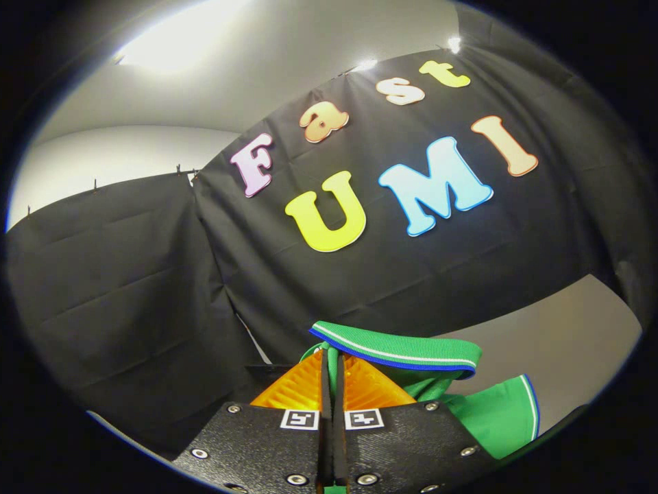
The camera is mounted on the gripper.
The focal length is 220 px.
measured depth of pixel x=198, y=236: 39.2 inches.
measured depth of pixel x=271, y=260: 36.1 inches.
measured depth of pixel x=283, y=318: 34.8 inches.
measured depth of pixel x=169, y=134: 60.6 inches.
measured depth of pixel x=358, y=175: 32.2 inches.
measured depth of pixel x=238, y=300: 36.3 inches.
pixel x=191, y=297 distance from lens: 32.7 inches.
